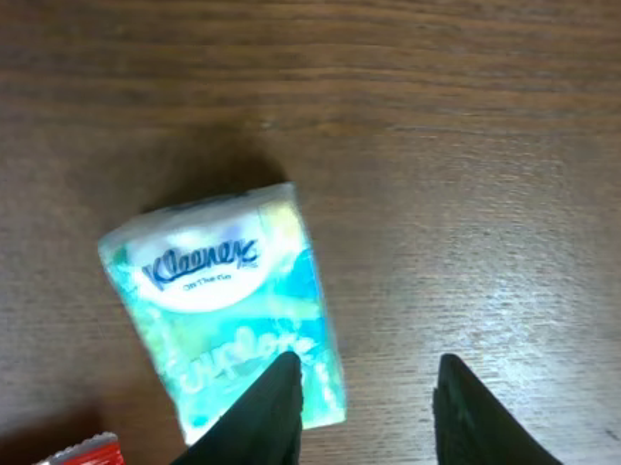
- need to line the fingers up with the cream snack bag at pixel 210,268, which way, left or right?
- Pretty sure it's left.
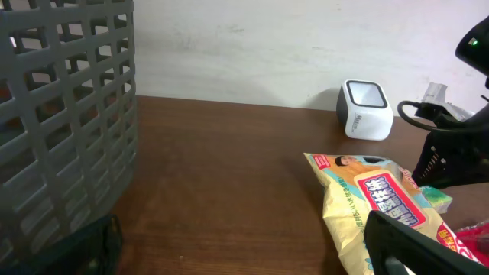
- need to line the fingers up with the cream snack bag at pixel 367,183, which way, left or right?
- Pretty sure it's right.
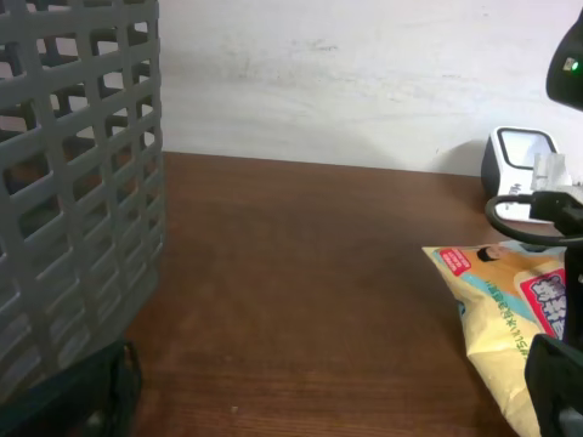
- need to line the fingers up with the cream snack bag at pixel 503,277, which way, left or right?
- Pretty sure it's right.
